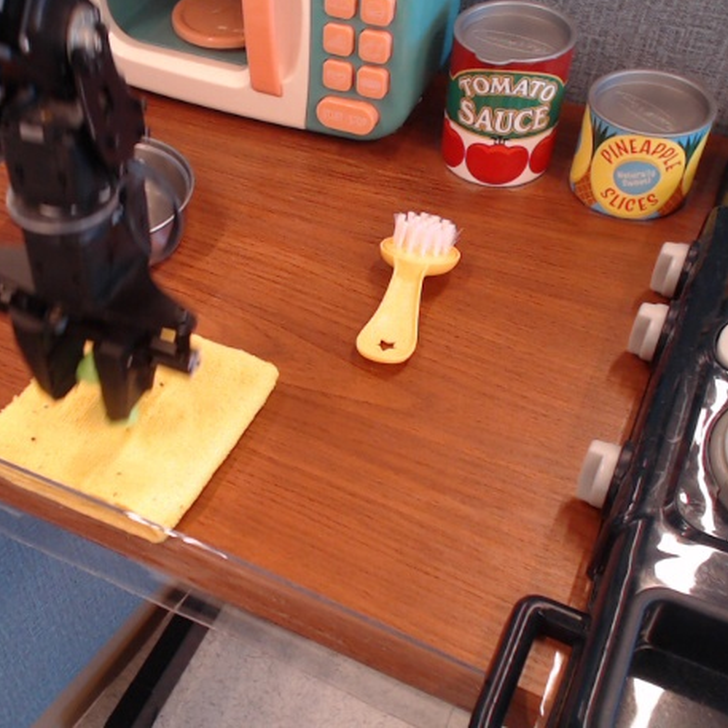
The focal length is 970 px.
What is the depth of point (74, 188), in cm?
33.2
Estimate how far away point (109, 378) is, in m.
0.392
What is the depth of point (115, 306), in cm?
37.5
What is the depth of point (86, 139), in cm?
32.8
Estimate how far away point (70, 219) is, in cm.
34.0
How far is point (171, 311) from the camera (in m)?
0.374
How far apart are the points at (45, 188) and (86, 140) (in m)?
0.023
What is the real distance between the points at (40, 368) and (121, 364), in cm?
4.9
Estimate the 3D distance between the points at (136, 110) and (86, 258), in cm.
5.6
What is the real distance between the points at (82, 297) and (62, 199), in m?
0.045
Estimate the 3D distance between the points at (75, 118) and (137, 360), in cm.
10.5
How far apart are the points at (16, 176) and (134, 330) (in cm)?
7.8
